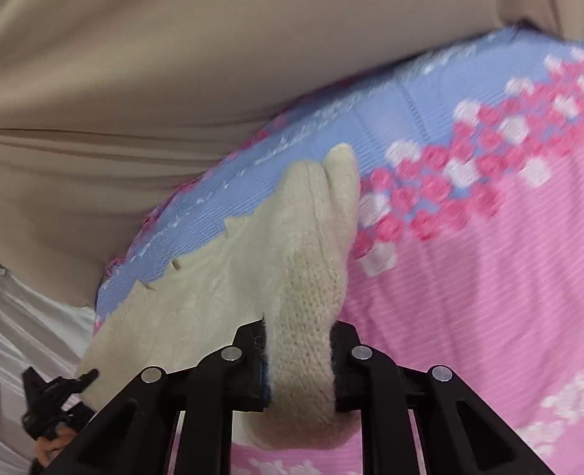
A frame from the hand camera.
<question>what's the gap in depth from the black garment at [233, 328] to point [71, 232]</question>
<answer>I'd need a view that shows the black garment, and this one doesn't.</answer>
